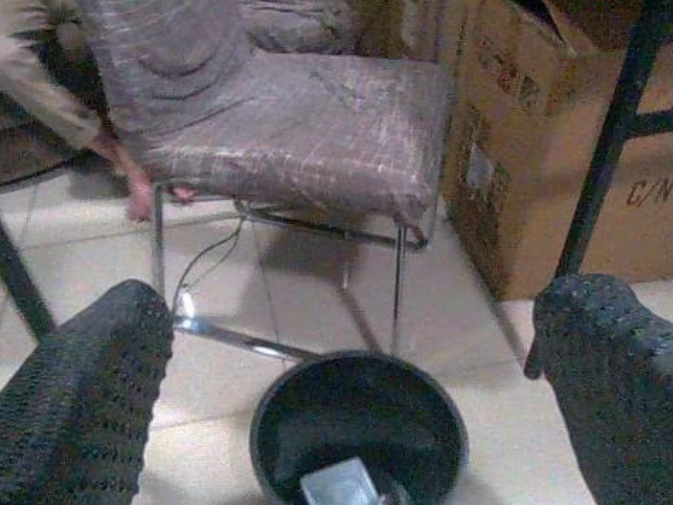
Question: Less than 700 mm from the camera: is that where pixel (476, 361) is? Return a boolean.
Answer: False

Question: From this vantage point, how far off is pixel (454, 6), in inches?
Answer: Depth: 45.3 in.

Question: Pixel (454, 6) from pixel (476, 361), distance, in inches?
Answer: Around 26.7 in.

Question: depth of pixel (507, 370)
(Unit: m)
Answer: The camera is 1.015 m from pixel (507, 370).

